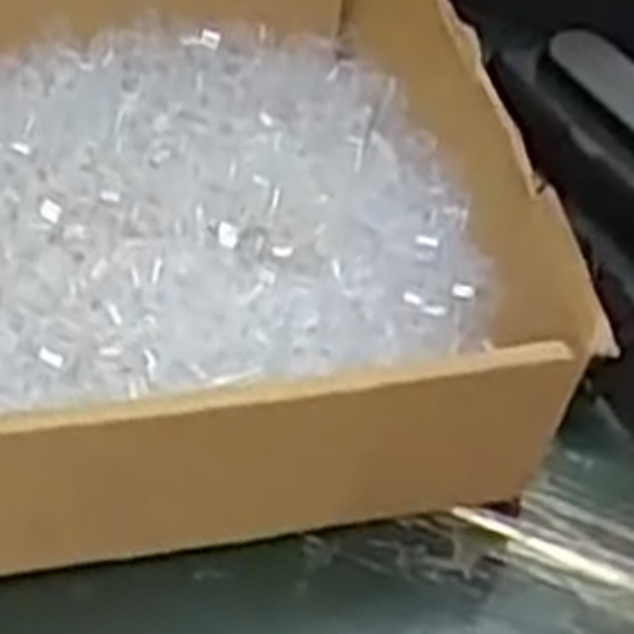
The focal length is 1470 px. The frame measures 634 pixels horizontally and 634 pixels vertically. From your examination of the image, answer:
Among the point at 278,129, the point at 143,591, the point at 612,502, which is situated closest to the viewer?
the point at 143,591

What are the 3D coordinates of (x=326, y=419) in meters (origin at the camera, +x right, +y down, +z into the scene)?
(0.002, 0.026, 0.374)

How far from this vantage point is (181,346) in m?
0.411

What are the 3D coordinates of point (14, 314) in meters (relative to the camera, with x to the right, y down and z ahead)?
(-0.087, -0.001, 0.418)

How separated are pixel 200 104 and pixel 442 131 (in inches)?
3.14

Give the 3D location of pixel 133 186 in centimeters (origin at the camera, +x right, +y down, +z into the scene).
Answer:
(-5.8, -4.1, 46.5)

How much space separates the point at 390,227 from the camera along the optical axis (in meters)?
0.448

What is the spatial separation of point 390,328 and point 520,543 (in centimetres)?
7.2

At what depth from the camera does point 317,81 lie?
1.649 feet

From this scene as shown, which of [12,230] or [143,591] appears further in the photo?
[12,230]

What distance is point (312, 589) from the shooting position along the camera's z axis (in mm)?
409

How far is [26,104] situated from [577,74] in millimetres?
184

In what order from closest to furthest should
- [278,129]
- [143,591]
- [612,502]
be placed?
[143,591] → [612,502] → [278,129]

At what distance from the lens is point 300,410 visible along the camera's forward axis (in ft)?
1.207

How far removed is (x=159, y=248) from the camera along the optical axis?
44.0cm

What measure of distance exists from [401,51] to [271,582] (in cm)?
18.3

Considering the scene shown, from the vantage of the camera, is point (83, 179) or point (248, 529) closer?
point (248, 529)

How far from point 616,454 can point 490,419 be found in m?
0.069

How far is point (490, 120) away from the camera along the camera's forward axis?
1.461ft

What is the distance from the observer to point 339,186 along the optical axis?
464 mm

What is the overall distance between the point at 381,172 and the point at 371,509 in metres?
0.111

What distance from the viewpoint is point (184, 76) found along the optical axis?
1.611 ft
